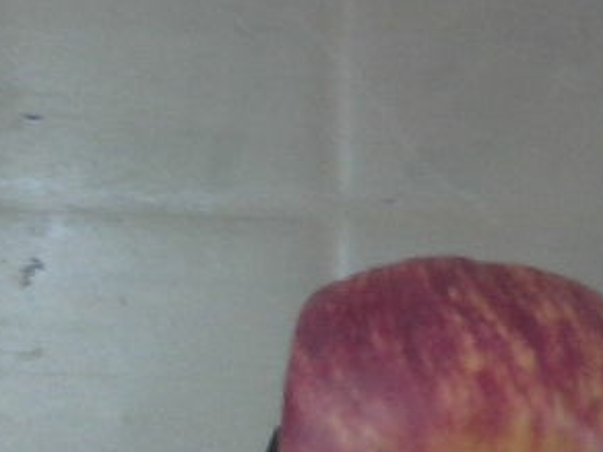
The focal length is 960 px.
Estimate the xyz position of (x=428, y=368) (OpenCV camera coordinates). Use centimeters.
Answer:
(1.6, 1.7, 11.9)

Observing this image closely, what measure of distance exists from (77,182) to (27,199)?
0.021 meters

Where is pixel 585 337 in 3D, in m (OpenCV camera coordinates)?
(0.037, 0.015, 0.124)

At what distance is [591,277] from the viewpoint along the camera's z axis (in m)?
0.369

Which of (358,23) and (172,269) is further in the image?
(172,269)

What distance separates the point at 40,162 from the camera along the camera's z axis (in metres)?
0.381

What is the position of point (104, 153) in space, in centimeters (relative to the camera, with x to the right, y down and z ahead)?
(-7.5, -2.8, 37.7)

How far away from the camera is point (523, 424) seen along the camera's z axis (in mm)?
113

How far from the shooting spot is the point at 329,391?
123 millimetres

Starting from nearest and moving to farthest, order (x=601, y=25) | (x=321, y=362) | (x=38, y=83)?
(x=321, y=362) < (x=601, y=25) < (x=38, y=83)

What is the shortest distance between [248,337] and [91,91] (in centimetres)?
11.3

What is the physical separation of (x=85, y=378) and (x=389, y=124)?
0.158 meters

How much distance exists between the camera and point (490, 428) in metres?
0.112

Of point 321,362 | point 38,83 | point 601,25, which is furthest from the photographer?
point 38,83

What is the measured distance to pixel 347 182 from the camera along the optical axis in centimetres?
37.0

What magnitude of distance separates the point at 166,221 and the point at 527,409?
28.0cm

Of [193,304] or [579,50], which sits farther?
[193,304]

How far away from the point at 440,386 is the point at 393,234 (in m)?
0.258

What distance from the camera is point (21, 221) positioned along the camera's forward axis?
1.270 ft

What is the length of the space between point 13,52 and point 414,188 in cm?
16.1

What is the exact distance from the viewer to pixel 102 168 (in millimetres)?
379

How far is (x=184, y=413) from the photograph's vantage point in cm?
39.9

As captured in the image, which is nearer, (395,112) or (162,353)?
(395,112)
